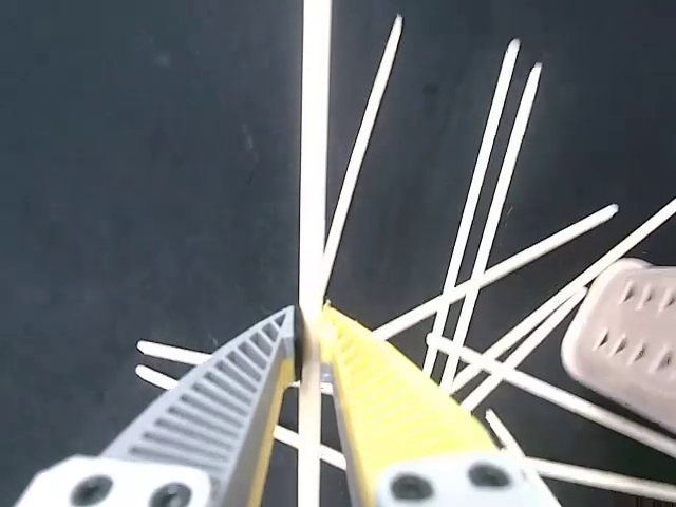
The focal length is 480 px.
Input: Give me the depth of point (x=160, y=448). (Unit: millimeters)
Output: 84 millimeters
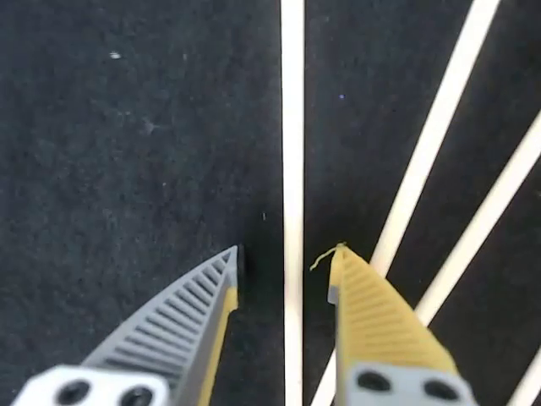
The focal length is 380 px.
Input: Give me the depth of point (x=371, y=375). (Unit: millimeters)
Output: 76 millimeters
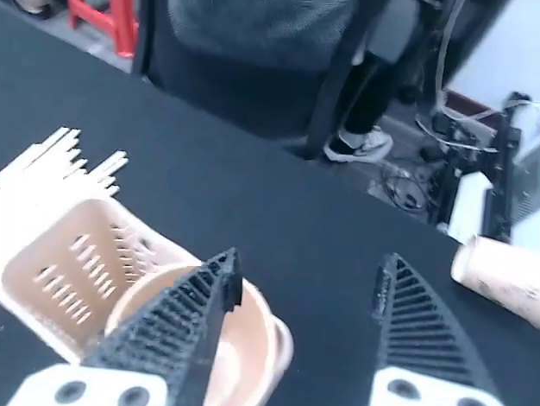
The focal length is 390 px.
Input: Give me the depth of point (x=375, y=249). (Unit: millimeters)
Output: 426 millimeters
